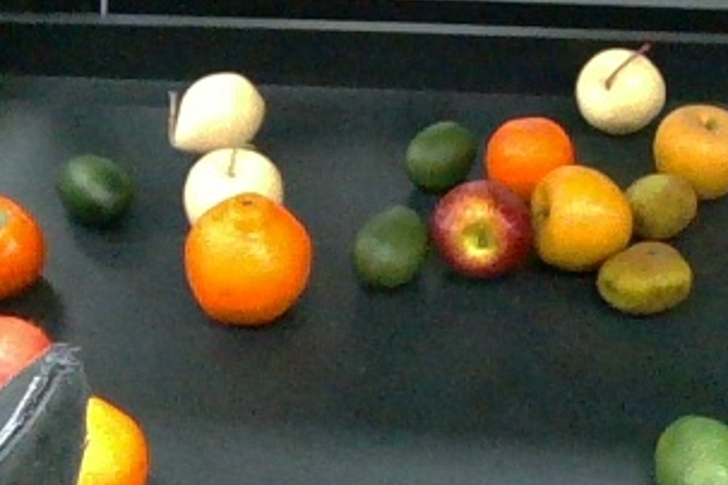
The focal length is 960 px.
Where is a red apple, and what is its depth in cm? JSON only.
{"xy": [481, 226], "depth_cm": 76.6}
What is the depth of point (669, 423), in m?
0.653
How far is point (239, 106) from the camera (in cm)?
93.5
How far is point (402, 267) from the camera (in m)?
0.768
